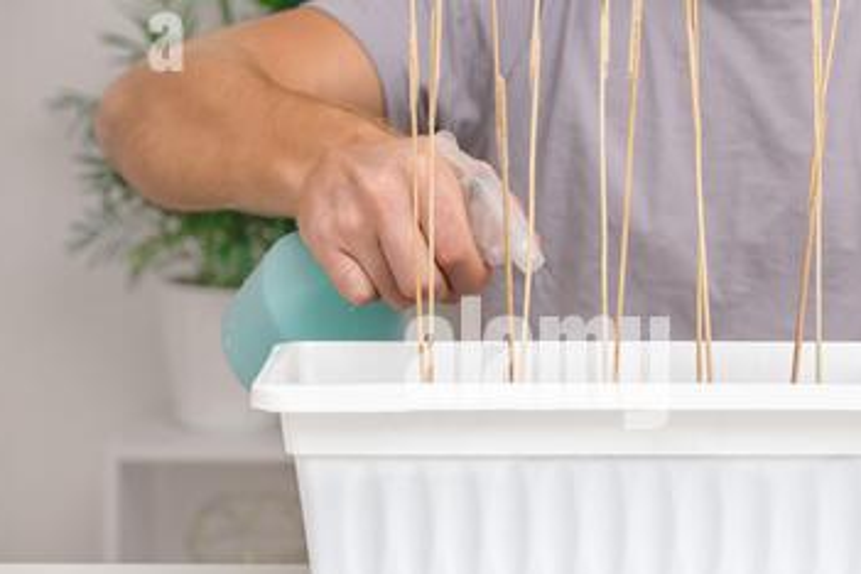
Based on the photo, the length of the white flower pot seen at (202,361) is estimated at 0.2 m.
